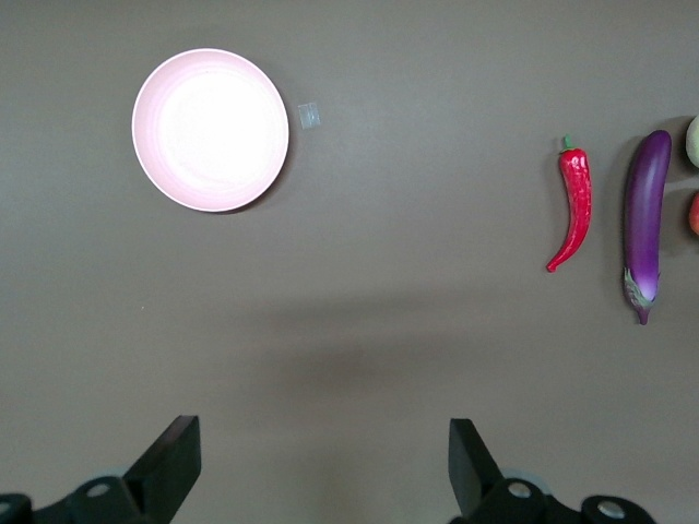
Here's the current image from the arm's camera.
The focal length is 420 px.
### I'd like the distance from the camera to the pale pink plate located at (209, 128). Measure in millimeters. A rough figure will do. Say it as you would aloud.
Five hundred forty-one millimetres

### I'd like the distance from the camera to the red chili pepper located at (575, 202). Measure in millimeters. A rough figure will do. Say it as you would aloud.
Five hundred forty-one millimetres

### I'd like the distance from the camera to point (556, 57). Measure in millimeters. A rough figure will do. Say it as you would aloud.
Five hundred twenty-seven millimetres

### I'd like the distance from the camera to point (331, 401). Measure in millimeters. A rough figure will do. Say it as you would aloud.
Five hundred ninety-nine millimetres

